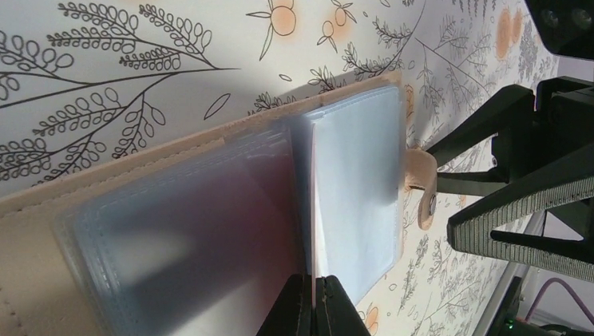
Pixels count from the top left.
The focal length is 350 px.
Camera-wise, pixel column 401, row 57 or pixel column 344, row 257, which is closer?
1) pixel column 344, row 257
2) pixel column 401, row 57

1

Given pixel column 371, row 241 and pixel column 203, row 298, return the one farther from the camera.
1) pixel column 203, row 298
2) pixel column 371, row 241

2

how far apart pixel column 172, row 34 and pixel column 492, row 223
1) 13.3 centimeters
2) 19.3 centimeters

1

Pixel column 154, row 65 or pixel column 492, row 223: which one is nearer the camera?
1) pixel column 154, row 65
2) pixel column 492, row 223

1

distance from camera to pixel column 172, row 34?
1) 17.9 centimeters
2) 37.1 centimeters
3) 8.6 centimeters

3

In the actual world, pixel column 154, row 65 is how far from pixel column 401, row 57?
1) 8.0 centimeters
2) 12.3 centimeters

2

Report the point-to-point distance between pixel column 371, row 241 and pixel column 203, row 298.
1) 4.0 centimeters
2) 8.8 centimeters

2

